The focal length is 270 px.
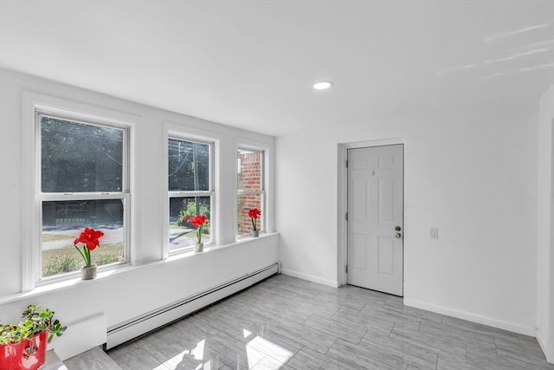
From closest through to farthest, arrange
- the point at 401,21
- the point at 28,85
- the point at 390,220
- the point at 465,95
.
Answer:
the point at 401,21, the point at 28,85, the point at 465,95, the point at 390,220

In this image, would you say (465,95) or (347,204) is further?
(347,204)

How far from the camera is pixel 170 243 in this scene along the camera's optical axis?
10.2ft

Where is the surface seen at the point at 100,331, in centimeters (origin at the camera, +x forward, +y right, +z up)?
(224, -148, -123)

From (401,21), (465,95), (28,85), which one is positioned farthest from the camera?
(465,95)

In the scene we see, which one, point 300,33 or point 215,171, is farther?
point 215,171

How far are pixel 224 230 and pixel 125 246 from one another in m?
1.26

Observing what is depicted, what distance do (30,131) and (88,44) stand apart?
97cm

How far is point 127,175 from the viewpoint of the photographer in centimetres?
272

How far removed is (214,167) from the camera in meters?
3.65

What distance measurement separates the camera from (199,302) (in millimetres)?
3176

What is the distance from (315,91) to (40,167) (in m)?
2.39

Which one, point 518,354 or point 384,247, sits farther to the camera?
point 384,247

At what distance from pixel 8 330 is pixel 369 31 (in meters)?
2.83

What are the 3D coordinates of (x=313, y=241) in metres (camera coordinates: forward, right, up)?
(4.16, 0.58, -0.88)

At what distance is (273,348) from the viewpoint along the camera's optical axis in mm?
2463

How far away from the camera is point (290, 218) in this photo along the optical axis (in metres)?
4.43

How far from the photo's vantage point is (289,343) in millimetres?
2543

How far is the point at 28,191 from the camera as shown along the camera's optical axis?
2016 millimetres

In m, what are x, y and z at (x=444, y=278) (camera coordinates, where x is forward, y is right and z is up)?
(3.09, 1.94, -1.08)

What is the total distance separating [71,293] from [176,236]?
1.15 metres

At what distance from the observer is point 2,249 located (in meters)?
1.90

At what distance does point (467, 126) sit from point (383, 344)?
96.9 inches
